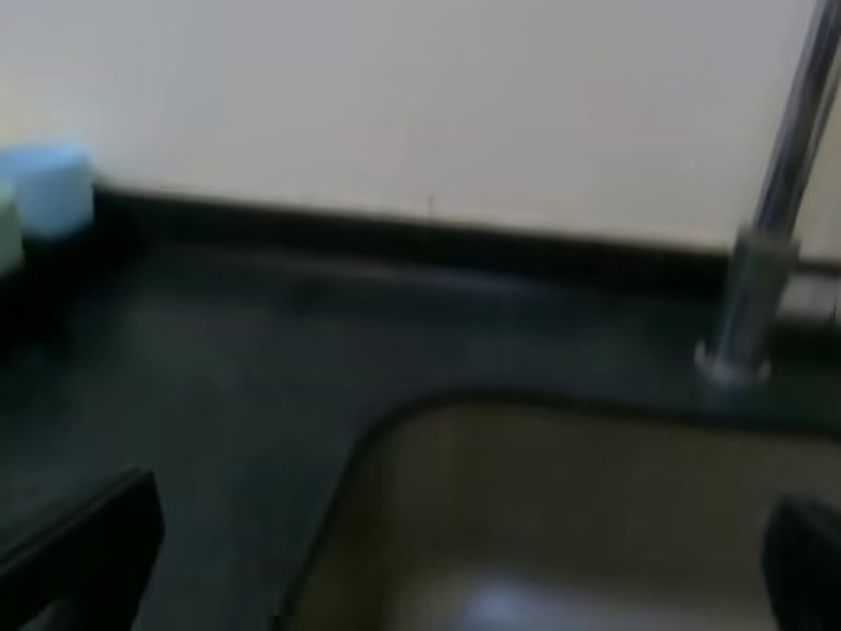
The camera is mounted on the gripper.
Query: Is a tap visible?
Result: Yes.
